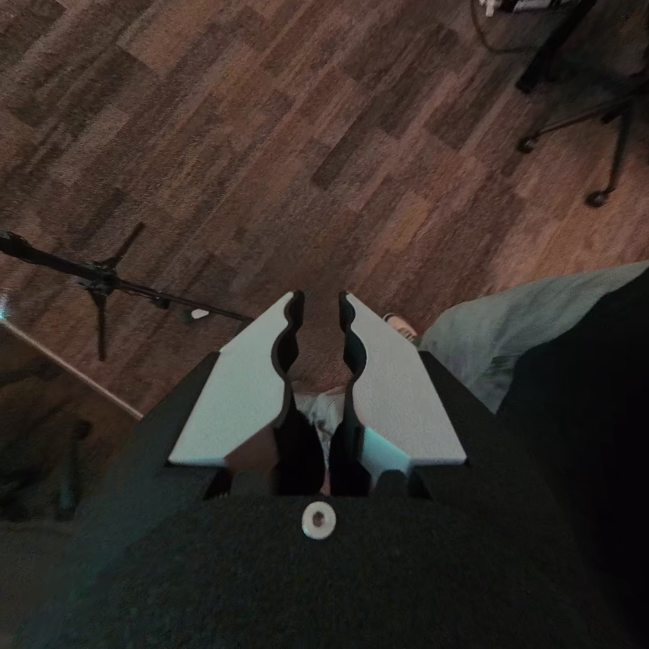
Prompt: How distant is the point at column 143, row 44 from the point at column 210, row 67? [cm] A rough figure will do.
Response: 30

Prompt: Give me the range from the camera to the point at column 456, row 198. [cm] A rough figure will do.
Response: 124

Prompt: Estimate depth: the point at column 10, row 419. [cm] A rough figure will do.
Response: 104

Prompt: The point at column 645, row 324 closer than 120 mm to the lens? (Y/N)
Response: N

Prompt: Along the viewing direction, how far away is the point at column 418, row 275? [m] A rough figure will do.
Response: 1.19

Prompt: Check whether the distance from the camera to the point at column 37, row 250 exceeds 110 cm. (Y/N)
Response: N

